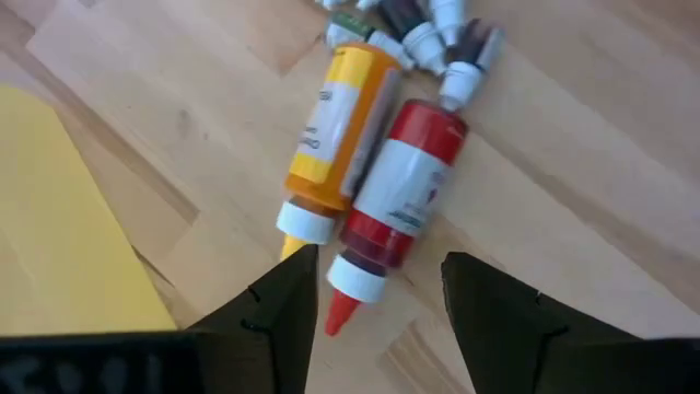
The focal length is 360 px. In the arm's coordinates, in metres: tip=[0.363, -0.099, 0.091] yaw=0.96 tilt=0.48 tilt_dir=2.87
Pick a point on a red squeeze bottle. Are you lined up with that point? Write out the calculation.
Red squeeze bottle: pixel (399, 190)
Going straight down, the gripper lands at: (395, 253)
Offset right in the picture ~ 0.003 m
Offset up in the picture ~ 0.028 m
Picture right, in the arm's axes = (cos(yaw), sin(yaw)) = (cos(0.96), sin(0.96)) = (0.574, 0.819)
Picture up, in the arm's axes = (-sin(yaw), cos(yaw)) = (-0.819, 0.574)
Move = offset right * picture right + offset up * picture up = 0.003 * (0.574, 0.819) + 0.028 * (-0.819, 0.574) = (-0.021, 0.019) m
Target = tip + move = (0.363, -0.099) + (-0.021, 0.019) = (0.342, -0.080) m
Distance to move = sqrt((-0.021)**2 + 0.019**2) = 0.028 m
Lined up (within 0.02 m)? 0.028 >= 0.02, so no
